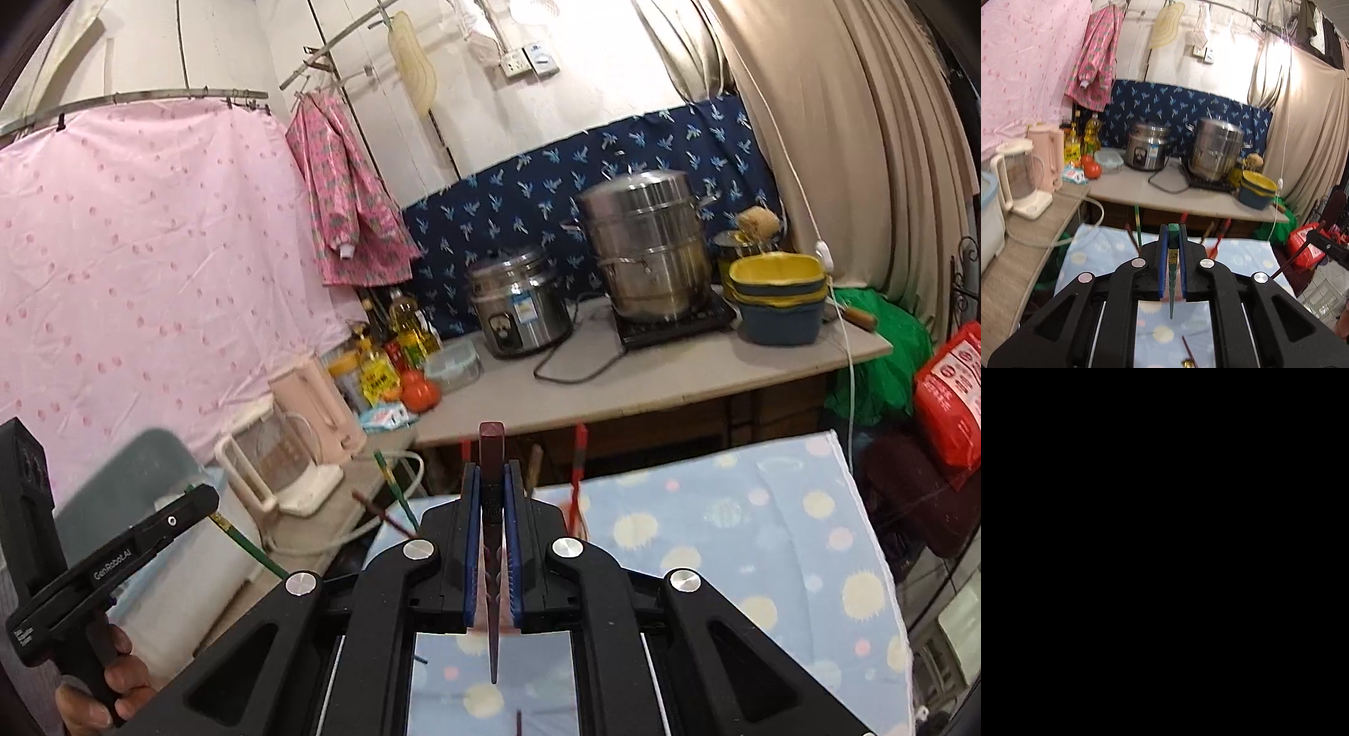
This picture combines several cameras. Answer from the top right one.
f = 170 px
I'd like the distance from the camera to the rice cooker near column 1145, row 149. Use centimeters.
91.9 centimeters
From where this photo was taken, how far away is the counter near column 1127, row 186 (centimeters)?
80.3 centimeters
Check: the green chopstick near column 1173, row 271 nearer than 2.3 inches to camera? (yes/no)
no
